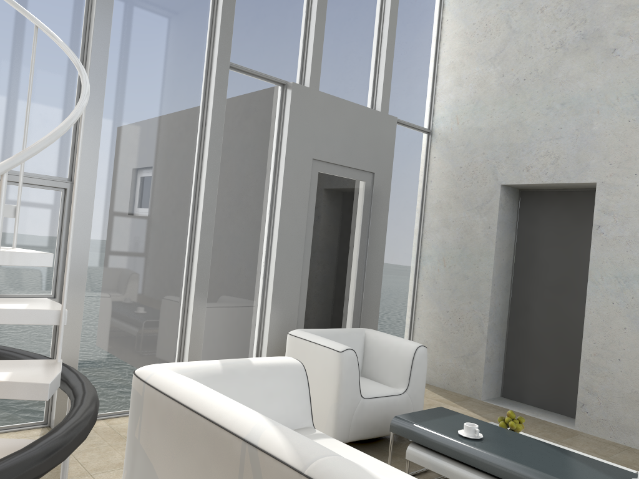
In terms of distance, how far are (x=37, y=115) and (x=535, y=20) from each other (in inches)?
173

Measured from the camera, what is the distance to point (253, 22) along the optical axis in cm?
451

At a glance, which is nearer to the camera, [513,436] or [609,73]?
[513,436]

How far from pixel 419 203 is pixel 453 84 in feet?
4.30

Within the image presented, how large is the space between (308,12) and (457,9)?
1.95 m

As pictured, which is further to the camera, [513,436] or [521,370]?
[521,370]

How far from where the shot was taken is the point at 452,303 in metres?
5.68

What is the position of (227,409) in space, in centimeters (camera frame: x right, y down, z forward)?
(-34, 63, 204)

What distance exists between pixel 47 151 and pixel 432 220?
383 cm

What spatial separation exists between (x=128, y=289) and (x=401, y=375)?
205cm

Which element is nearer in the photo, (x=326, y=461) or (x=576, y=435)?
(x=326, y=461)

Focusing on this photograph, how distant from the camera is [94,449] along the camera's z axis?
131 inches

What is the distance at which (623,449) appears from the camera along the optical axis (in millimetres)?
4256

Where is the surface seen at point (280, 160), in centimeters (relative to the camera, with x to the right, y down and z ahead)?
(-33, -67, 471)

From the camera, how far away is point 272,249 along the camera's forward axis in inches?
185

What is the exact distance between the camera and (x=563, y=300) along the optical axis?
518 cm

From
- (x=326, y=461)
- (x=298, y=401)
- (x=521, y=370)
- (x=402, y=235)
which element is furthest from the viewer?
(x=402, y=235)

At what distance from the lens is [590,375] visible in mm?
4612

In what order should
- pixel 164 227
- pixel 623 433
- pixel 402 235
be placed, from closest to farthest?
pixel 164 227 < pixel 623 433 < pixel 402 235

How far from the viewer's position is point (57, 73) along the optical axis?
356 cm

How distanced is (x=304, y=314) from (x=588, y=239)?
8.77 ft

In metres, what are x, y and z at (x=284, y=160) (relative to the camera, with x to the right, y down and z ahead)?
(-0.29, -0.67, 4.66)

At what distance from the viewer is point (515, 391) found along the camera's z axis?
546cm
